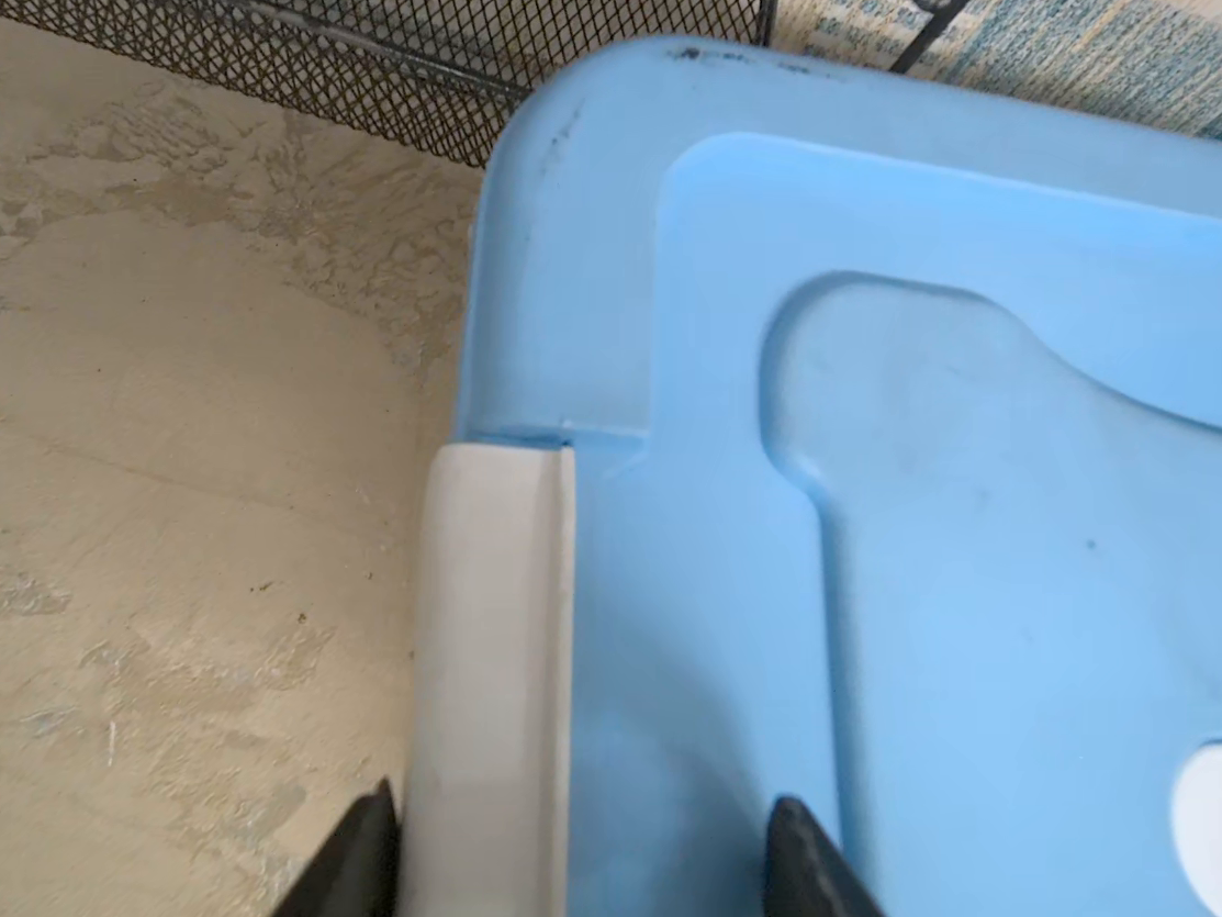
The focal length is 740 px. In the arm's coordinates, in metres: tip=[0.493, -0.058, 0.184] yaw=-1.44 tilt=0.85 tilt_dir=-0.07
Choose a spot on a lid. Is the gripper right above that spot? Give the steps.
Lid: pixel (1097, 447)
Going straight down, the gripper lands at: (576, 848)
Error right in the image ≈ 0.089 m
Error up in the image ≈ 0.054 m
Image right, in the arm's axes = (cos(yaw), sin(yaw)) = (cos(-1.44), sin(-1.44)) = (0.130, -0.991)
Image up, in the arm's axes = (-sin(yaw), cos(yaw)) = (0.991, 0.130)
Move = error right * image right + error up * image up = 0.089 * (0.130, -0.991) + 0.054 * (0.991, 0.130) = (0.065, -0.081) m
New position = tip + move = (0.493, -0.058) + (0.065, -0.081) = (0.558, -0.139) m
Length of the move = sqrt(0.065^2 + (-0.081)^2) = 0.104 m
Lined up (within 0.02 m)? 0.104 >= 0.02, so no
